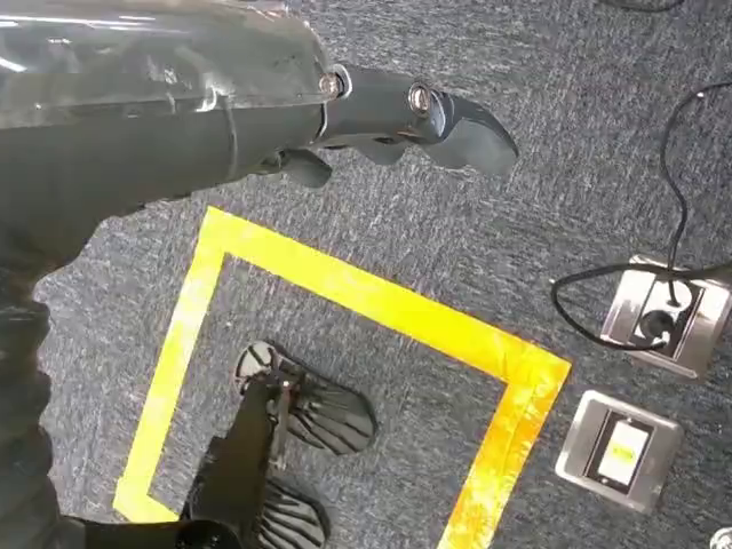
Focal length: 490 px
Give the depth of pixel (629, 303) relative to the camera. Answer: Maybe 57.0 cm.
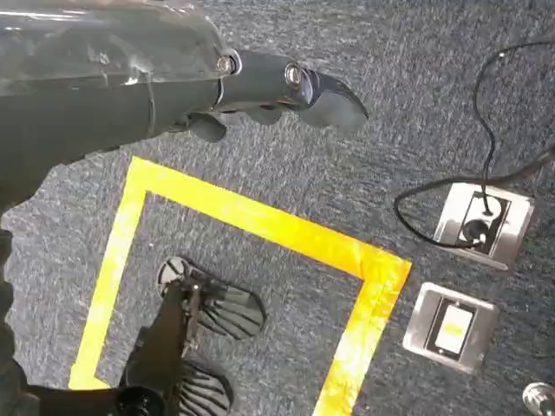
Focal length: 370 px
Give the depth of pixel (419, 367) relative to the camera. Answer: Maybe 61.3 cm.
